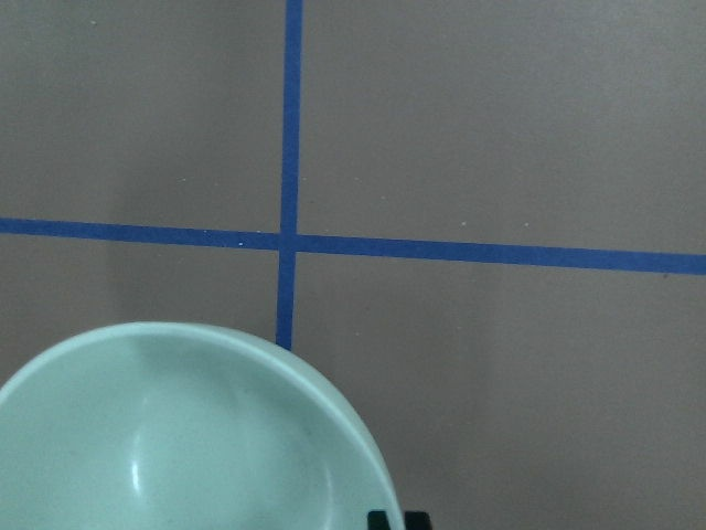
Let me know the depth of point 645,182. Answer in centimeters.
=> That's 25.5 cm.
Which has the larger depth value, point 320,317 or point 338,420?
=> Point 320,317.
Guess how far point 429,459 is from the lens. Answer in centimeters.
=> 27.8 cm, roughly.
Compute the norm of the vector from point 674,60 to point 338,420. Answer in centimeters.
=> 23.9 cm or so.
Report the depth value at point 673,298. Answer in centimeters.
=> The camera is 25.4 cm from point 673,298.
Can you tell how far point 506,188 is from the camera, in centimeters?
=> Approximately 26.8 cm.
